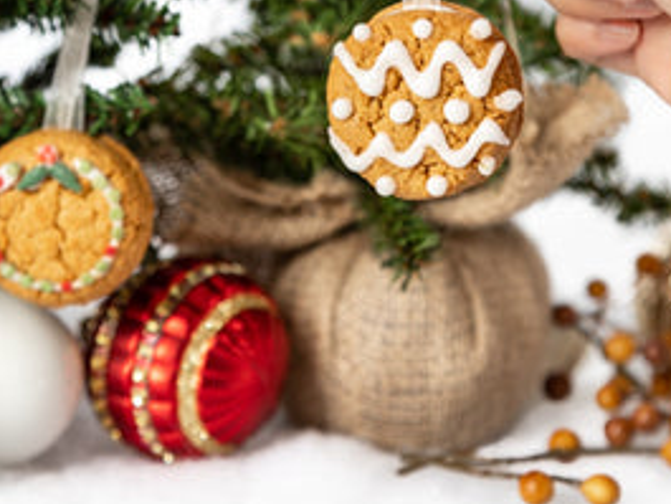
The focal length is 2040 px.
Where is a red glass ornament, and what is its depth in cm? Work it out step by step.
Position in the image: (186, 358)
Opposite edges: (107, 426), (264, 292)
Apparent size = sqrt((264 - 107)**2 + (426 - 292)**2) = 206 px
Physical size ~ 6.7 cm
Depth = focal length * physical size / apparent size = 2040 * 6.7 / 206 = 66.3 cm
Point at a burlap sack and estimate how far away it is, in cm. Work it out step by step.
Position in the image: (335, 203)
Opposite edges: (168, 234), (624, 117)
Apparent size = sqrt((624 - 168)**2 + (234 - 117)**2) = 471 px
Physical size ~ 15.9 cm
Depth = focal length * physical size / apparent size = 2040 * 15.9 / 471 = 68.9 cm
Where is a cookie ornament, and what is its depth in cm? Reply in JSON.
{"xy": [424, 67], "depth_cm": 52.9}
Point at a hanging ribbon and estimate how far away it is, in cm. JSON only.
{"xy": [74, 46], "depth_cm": 63.8}
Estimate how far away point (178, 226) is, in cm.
68.6
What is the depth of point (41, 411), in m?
0.65
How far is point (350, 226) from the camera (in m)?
0.72
